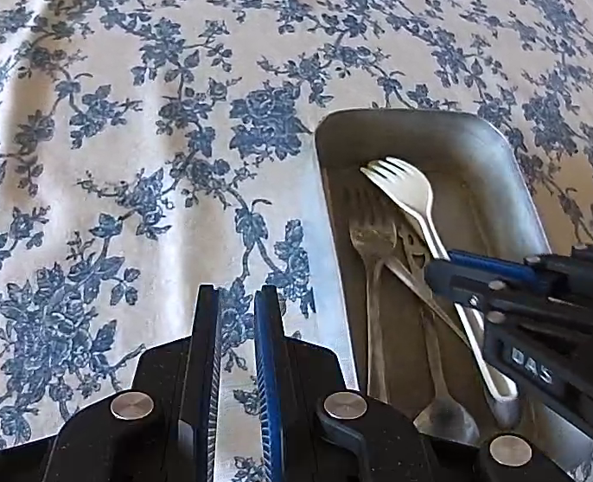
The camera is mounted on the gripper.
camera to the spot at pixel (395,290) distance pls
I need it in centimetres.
about 29.6 cm

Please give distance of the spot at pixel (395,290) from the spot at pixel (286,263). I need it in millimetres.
about 63 mm

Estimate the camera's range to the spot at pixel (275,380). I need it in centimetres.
about 9.2 cm

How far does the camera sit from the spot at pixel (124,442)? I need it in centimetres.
about 7.5 cm

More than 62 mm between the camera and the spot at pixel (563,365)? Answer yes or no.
yes

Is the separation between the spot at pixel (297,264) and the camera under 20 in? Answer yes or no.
yes

